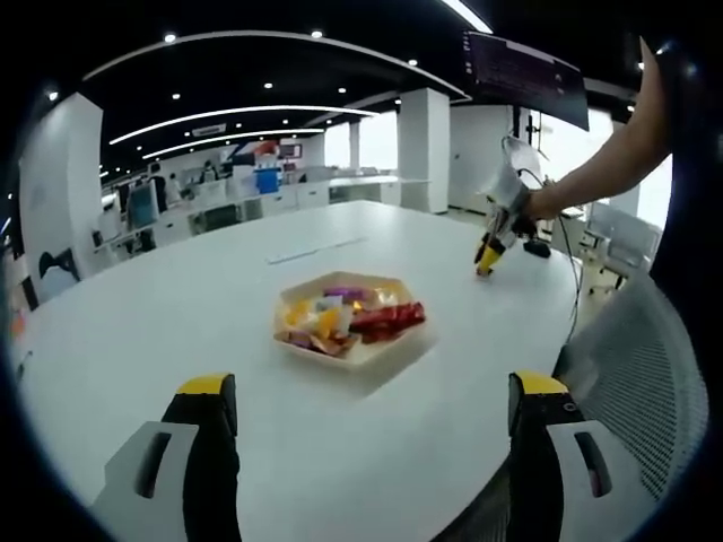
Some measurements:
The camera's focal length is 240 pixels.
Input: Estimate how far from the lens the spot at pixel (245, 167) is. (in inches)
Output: 82.6 in.
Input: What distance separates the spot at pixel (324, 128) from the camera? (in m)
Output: 5.416 m.
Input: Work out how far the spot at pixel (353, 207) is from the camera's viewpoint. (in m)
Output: 1.204 m.
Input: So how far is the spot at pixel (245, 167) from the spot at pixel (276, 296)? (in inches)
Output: 92.3 in.
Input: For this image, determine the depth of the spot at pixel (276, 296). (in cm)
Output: 41.7 cm.
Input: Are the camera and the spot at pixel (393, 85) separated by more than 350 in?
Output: No.
